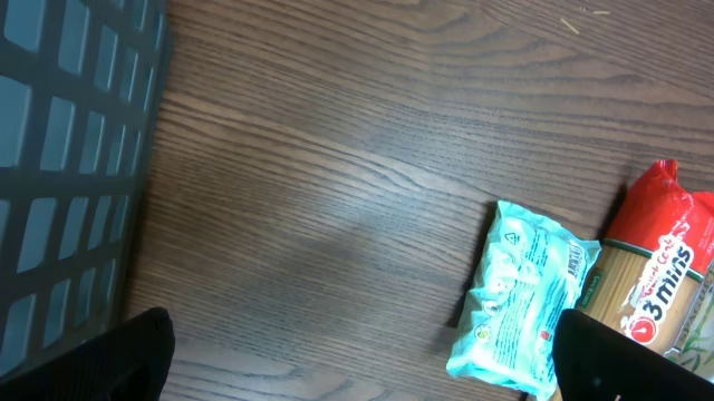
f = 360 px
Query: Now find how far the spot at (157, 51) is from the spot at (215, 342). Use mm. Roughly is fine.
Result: 195
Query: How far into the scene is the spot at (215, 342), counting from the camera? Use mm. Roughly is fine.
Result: 256
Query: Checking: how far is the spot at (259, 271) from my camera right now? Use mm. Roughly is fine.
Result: 258
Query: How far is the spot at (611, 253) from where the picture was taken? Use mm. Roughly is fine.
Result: 264
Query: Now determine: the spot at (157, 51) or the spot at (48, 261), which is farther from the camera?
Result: spot at (157, 51)
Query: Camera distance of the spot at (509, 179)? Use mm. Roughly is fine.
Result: 274
